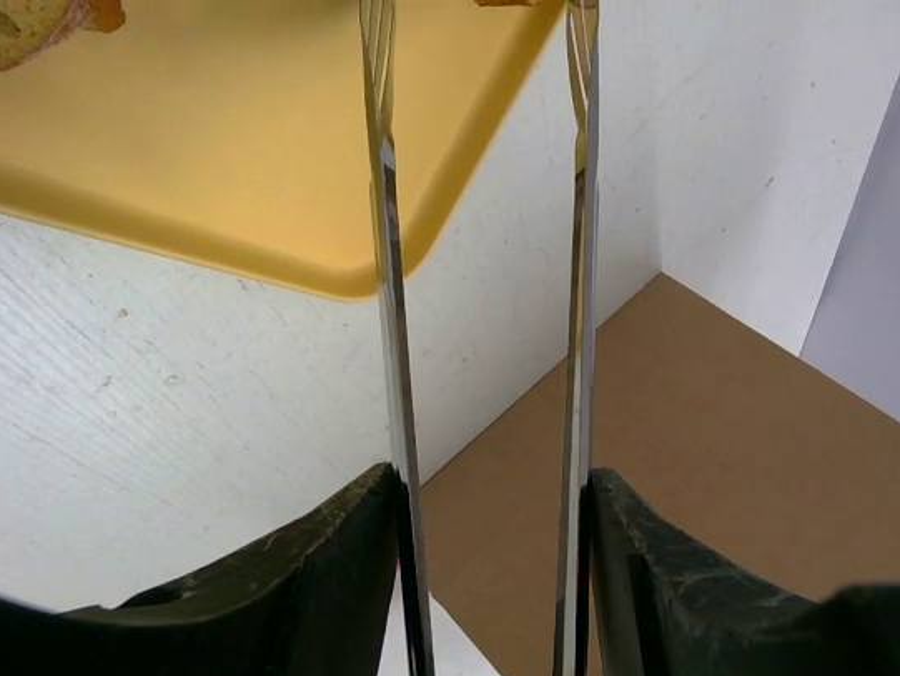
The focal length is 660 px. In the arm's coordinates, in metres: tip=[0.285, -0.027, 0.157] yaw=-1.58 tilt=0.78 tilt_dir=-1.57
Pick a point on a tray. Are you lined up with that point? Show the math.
Tray: at (213, 150)
Where the gripper would land if lowered vertically: (208, 225)
Offset right in the picture: about 0.011 m
Offset up in the picture: about 0.023 m
Picture right, in the arm's axes = (cos(yaw), sin(yaw)) = (cos(-1.58), sin(-1.58)) = (-0.009, -1.000)
Picture up, in the arm's axes = (-sin(yaw), cos(yaw)) = (1.000, -0.009)
Move = offset right * picture right + offset up * picture up = 0.011 * (-0.009, -1.000) + 0.023 * (1.000, -0.009) = (0.023, -0.011) m
New position = tip + move = (0.285, -0.027) + (0.023, -0.011) = (0.308, -0.038) m
Length of the move = sqrt(0.023^2 + (-0.011)^2) = 0.025 m
Lined up (within 0.02 m)? 0.025 >= 0.02, so no
